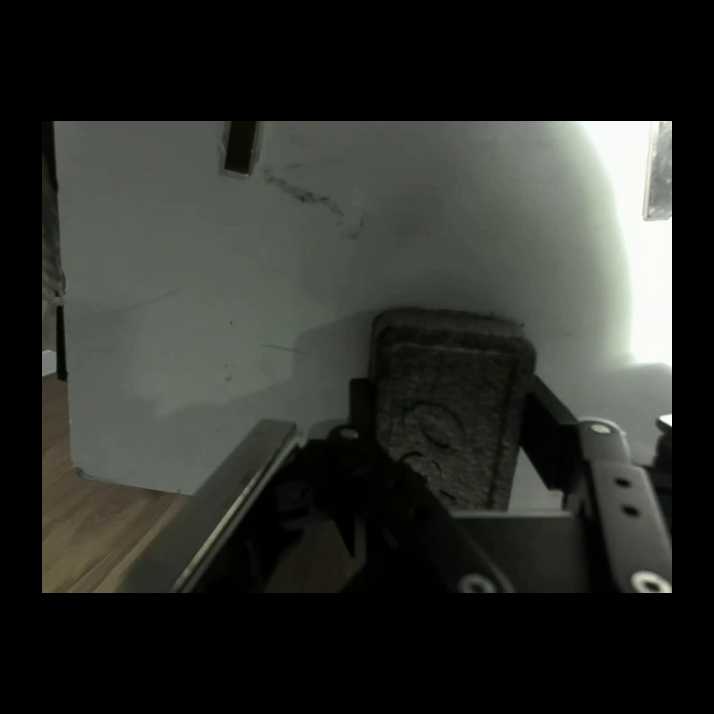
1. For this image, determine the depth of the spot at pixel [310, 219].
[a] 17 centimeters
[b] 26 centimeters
[a]
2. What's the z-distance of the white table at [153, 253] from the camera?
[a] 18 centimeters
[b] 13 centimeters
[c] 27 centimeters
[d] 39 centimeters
[a]
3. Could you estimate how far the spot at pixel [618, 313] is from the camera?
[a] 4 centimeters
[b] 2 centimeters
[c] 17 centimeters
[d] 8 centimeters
[c]
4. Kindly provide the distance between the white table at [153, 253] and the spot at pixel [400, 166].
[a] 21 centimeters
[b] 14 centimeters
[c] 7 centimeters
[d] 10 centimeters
[d]
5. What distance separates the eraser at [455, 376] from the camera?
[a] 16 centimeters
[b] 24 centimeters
[a]
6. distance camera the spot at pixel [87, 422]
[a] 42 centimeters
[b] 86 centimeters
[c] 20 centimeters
[c]
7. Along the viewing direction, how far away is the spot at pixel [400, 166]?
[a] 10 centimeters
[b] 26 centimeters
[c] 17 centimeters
[c]
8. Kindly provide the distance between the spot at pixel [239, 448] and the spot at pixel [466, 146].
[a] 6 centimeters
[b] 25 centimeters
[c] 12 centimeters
[c]
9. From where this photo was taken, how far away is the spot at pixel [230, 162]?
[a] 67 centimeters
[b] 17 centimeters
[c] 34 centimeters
[b]
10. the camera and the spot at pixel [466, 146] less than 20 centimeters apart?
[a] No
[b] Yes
[b]
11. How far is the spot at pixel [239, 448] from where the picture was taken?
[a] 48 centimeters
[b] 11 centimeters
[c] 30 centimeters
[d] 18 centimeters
[b]
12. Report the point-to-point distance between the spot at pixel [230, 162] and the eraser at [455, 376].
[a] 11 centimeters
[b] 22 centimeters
[a]
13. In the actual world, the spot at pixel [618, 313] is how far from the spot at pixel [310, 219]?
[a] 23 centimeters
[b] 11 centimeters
[b]
